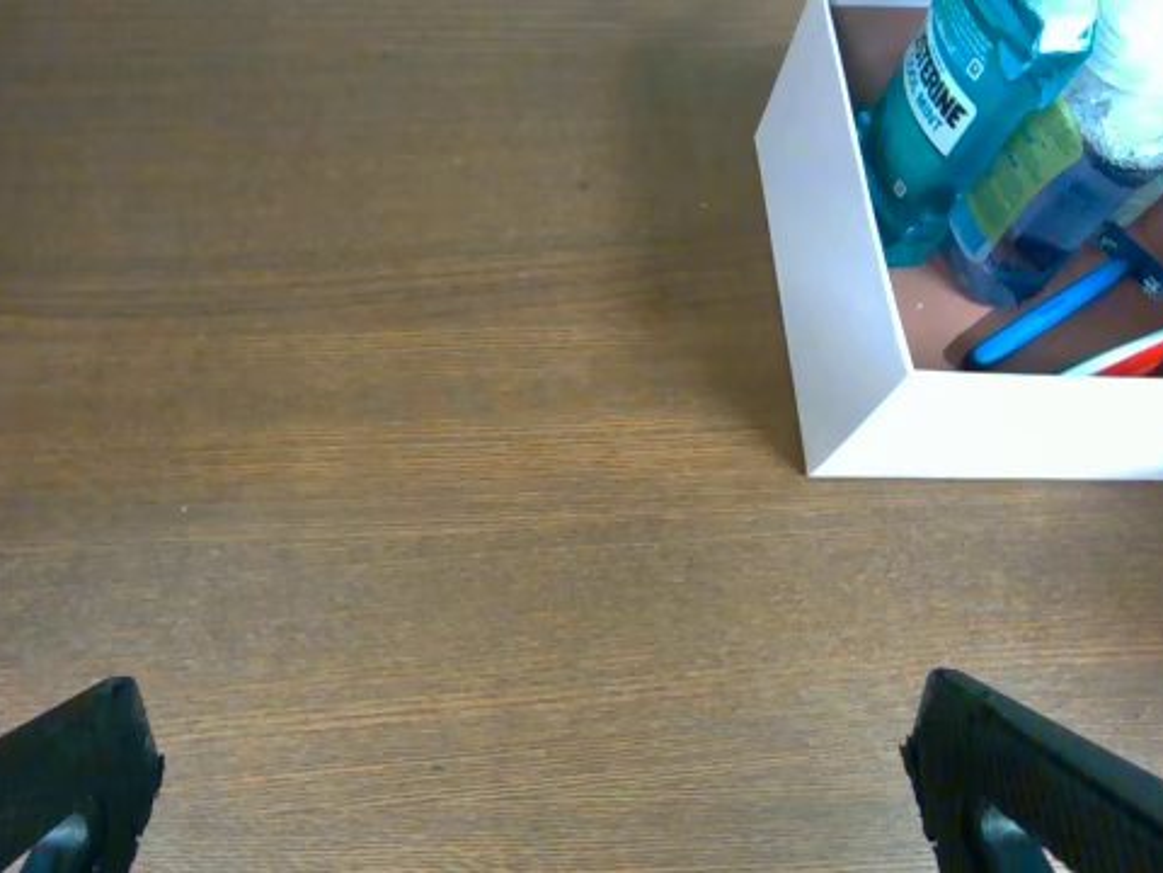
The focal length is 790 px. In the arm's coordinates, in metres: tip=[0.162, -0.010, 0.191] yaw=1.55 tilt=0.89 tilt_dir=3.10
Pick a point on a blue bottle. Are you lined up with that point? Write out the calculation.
Blue bottle: at (999, 49)
Going straight down, the gripper lands at: (517, 770)
Gap right in the image ≈ 0.159 m
Gap up in the image ≈ 0.226 m
Image right, in the arm's axes = (cos(yaw), sin(yaw)) = (cos(1.55), sin(1.55)) = (0.021, 1.000)
Image up, in the arm's axes = (-sin(yaw), cos(yaw)) = (-1.000, 0.021)
Move = gap right × image right + gap up × image up = 0.159 × (0.021, 1.000) + 0.226 × (-1.000, 0.021) = (-0.223, 0.164) m
New position = tip + move = (0.162, -0.010) + (-0.223, 0.164) = (-0.061, 0.154) m
Length of the move = √((-0.223)² + 0.164²) = 0.277 m
Lined up (within 0.02 m)? 0.277 ≥ 0.02, so no
